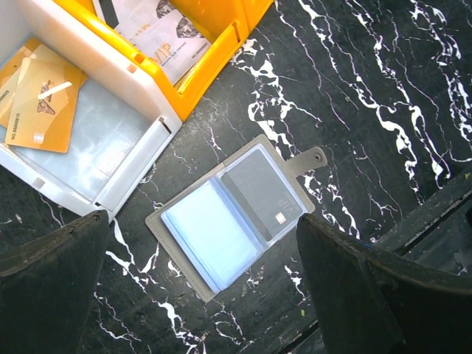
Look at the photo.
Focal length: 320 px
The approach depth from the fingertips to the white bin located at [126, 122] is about 16.4 centimetres.
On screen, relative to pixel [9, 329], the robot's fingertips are higher.
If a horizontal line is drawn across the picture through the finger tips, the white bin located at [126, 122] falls above it.
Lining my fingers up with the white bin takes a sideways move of 7.7 centimetres to the left.
